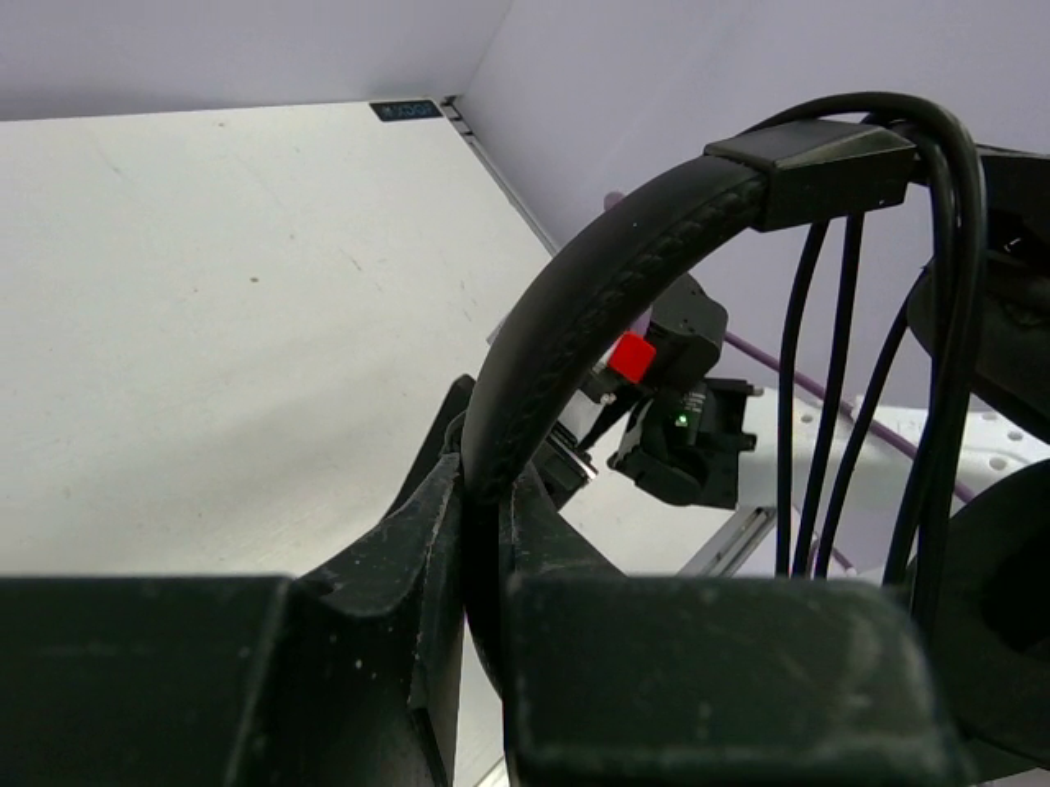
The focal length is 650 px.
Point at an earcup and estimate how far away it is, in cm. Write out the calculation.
Pixel: (990, 643)
Endpoints: (989, 491), (989, 743)
Apparent span = 743 − 491 = 252 px
Actual span ≈ 5.9 cm
Distance from the camera = focal length × actual span ÷ apparent span = 650 × 5.9 ÷ 252 = 15.2 cm
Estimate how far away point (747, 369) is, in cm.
80.7
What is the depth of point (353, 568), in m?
0.082
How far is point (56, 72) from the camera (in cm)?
57.4
